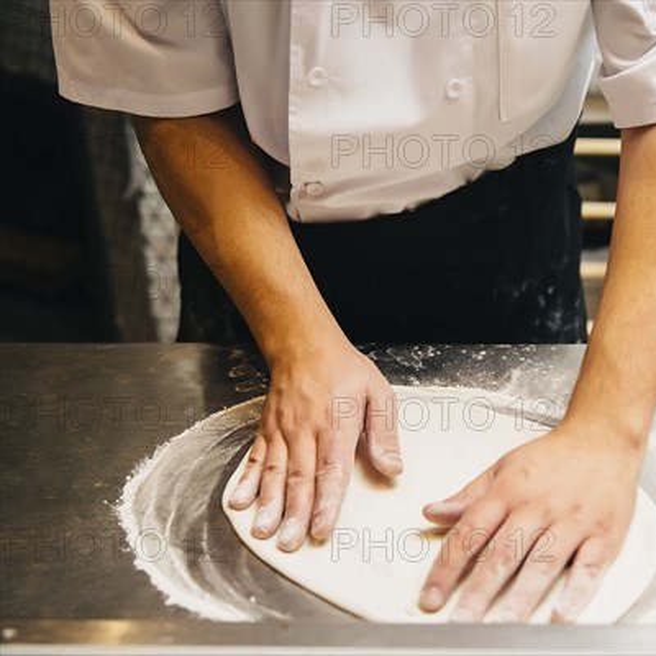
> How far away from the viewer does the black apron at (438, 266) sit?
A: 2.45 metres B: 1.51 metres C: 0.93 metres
B
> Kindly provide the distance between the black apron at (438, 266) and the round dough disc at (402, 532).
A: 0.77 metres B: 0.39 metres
B
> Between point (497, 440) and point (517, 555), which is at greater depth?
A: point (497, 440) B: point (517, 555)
A
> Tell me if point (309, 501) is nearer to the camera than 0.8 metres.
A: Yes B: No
B
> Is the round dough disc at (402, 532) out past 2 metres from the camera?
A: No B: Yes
A
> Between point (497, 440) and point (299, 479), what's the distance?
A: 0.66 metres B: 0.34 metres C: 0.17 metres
C
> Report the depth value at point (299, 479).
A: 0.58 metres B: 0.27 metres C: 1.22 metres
C
